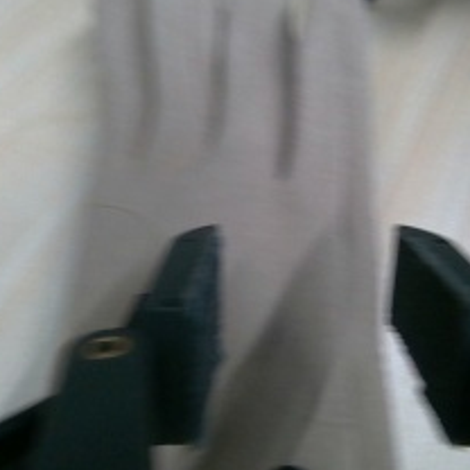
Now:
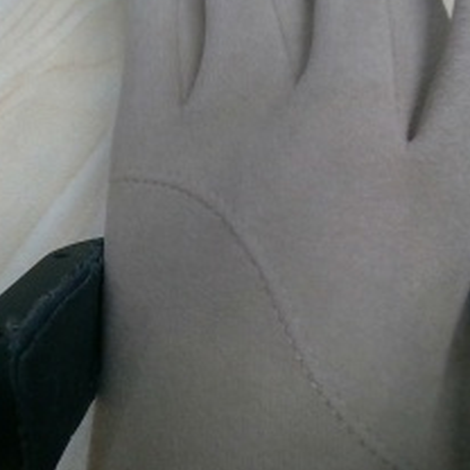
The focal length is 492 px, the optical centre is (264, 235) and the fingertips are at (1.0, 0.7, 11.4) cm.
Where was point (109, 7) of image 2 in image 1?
[92, 76]
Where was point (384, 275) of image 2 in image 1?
[265, 268]
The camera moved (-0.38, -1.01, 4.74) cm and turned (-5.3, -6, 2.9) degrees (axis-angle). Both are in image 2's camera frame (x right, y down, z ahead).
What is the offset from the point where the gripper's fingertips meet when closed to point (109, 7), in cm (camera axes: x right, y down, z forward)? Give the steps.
Match in image 1: (92, 76)
Lens distortion: small
Without the rotation = (92, 76) rotated by (5.3, 6, -2.9) degrees = (134, 38)
Parallax in y = 38 − 7 = 31 px
Pixels from centre = 38 − 235 = -197 px
Depth = (focal length × move down − pixels from centre × move ahead) ÷ parallax = (492 × (-1.01) − (-197) × 4.74) ÷ 31 = (-496.92 − (-933.78)) ÷ 31 = 436.86 ÷ 31 = 14.1 cm
Right of the camera = (x − centre x) × depth ÷ focal length = (109 − 264) × 14.1 ÷ 492 = -4.4 cm
Down from the camera = (y − centre y) × depth ÷ focal length = (7 − 235) × 14.1 ÷ 492 = -6.5 cm
Offset = (right, down, depth) − fingertips = (-4.4, -6.5, 14.1) − (1.0, 0.7, 11.4) = (-5.4, -7.2, 2.7) cm
Is that point where the fingertips would close? no
